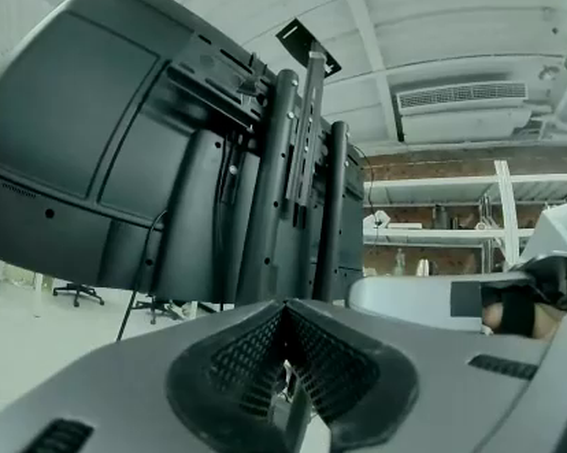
point <263, 156> depth:
34.4 centimetres
point <341, 106> depth:
206.0 centimetres
point <404, 293> z distance from camera:
10.8 centimetres
point <417, 270> distance from viewpoint:
156.1 centimetres
point <423, 305> depth (from camera):
9.7 centimetres
point <281, 137> depth from viewpoint:
34.8 centimetres
